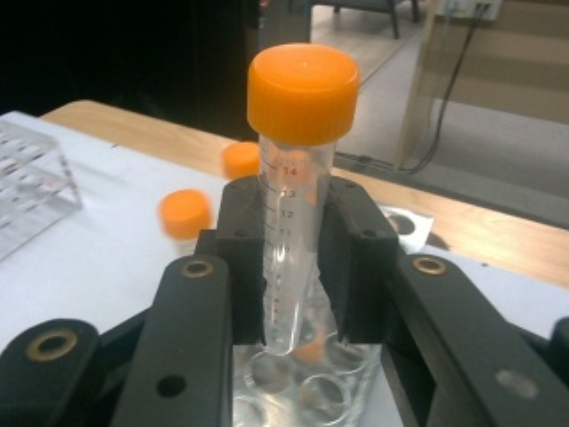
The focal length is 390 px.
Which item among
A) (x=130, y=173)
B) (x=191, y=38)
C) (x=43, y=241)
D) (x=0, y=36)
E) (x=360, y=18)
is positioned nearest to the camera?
(x=43, y=241)

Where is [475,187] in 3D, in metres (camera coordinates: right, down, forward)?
(0.738, -0.100, 1.536)

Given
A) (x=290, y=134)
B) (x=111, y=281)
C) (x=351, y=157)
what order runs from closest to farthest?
(x=290, y=134) → (x=111, y=281) → (x=351, y=157)

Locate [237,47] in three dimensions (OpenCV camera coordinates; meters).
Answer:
(-0.170, -0.599, 1.380)

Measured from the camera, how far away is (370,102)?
2146 mm

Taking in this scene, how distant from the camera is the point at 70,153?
432 mm

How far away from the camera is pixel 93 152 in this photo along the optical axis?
43.4cm

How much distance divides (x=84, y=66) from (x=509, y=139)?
1.798 meters

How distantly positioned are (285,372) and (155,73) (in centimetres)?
145.7

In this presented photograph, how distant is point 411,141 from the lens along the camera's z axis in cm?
161.9

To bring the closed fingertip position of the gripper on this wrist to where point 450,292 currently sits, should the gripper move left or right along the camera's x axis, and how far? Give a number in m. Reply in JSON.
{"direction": "right", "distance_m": 0.025}

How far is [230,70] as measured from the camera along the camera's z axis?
4.705 feet

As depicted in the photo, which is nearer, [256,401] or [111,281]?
[256,401]

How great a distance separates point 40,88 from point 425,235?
123.6cm

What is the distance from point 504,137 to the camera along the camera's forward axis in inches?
72.80

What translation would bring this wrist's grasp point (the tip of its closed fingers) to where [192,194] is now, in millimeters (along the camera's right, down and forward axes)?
(-40, -14, 45)

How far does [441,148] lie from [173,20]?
123.2cm

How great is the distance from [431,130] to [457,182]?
1.049ft

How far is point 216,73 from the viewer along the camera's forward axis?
141.9 centimetres

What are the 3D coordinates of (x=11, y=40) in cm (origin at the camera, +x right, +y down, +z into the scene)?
(-71.1, -45.2, 96.1)

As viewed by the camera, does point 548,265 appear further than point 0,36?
No

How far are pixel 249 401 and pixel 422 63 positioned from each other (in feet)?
4.593

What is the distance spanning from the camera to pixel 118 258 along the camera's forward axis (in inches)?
12.11

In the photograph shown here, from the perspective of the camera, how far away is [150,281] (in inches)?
11.41

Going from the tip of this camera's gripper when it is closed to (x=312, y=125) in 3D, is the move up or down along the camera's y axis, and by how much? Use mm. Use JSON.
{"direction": "up", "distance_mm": 21}

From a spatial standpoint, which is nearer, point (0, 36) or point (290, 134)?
point (290, 134)

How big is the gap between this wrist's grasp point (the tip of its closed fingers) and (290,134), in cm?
5.2
